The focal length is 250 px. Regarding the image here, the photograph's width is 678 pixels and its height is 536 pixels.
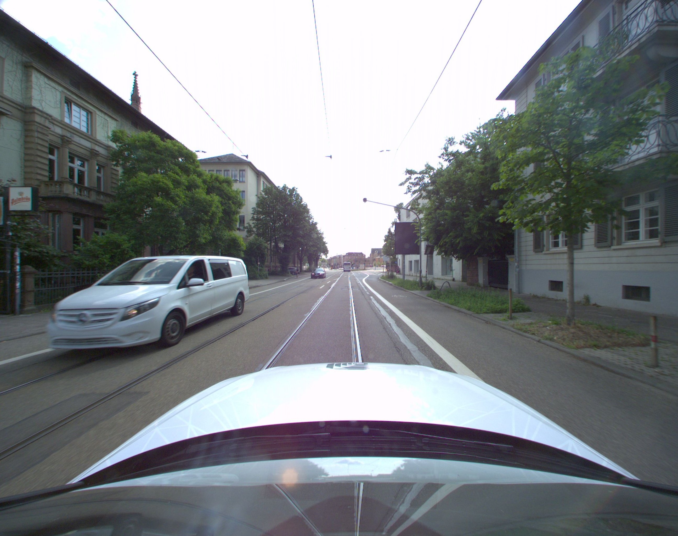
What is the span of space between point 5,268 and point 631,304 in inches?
845

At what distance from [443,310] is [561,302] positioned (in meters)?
5.33

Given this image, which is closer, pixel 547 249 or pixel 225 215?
pixel 547 249

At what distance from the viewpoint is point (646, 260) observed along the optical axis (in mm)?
7769

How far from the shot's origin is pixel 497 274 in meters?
18.2

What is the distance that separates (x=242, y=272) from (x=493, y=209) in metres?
13.1

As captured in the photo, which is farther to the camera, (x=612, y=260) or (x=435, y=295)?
(x=435, y=295)

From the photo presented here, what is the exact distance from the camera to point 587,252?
31.9 ft

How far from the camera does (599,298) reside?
30.2 feet

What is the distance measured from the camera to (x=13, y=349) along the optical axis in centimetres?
510

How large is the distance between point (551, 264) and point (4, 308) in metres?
20.9

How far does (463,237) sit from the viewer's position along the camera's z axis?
14.6 m

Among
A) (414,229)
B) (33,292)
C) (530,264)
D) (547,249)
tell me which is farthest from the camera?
(414,229)

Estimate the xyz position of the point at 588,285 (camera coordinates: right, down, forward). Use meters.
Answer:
(9.27, 0.70, 9.62)

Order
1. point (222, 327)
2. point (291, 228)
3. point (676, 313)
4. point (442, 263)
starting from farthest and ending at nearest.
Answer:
point (291, 228) > point (442, 263) > point (676, 313) > point (222, 327)

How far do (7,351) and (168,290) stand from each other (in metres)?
3.17

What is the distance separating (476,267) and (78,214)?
24810 mm

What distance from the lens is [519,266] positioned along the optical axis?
13395 millimetres

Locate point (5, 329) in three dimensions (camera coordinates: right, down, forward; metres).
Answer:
(-9.20, 1.68, 6.89)

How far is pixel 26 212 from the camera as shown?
8.59 meters

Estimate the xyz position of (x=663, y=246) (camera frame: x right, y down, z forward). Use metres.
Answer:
(9.28, -0.57, 7.37)

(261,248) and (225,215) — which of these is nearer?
(225,215)

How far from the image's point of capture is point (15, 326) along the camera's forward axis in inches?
281
